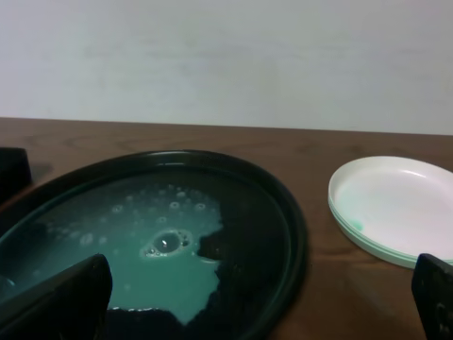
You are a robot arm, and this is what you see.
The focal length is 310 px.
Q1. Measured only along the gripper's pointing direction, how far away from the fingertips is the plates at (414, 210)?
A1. 25.5 cm.

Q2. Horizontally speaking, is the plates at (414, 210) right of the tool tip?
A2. Yes.

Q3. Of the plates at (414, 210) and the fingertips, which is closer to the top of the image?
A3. The plates at (414, 210).

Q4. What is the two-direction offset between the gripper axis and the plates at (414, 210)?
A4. Right by 19.6 cm, down by 13.4 cm.

